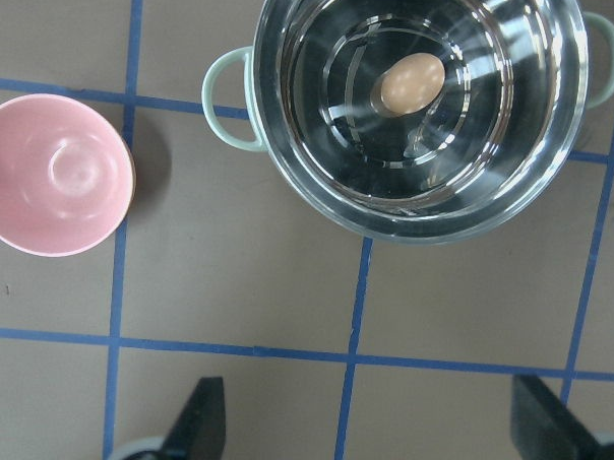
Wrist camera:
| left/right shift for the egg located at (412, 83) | Right by 0.054 m. |
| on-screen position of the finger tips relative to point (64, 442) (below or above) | Above. |
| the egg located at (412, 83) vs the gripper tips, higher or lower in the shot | Higher. |
